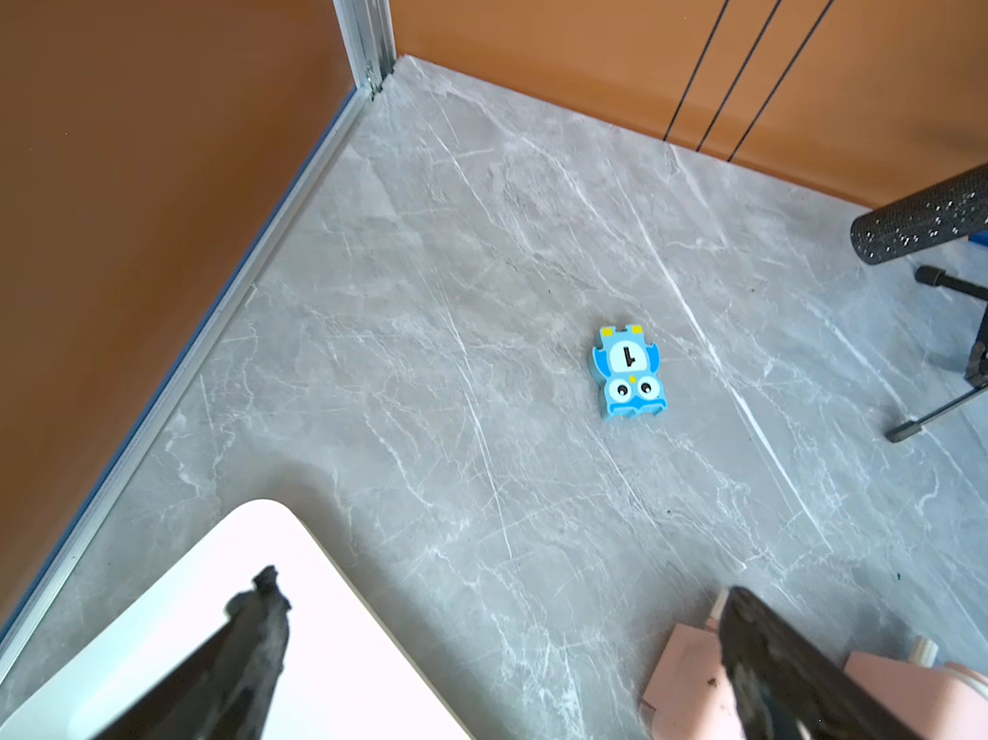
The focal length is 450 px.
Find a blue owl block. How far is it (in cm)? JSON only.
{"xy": [625, 360], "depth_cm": 35.4}
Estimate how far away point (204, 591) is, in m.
0.293
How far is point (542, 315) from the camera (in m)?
0.384
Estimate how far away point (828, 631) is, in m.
0.308
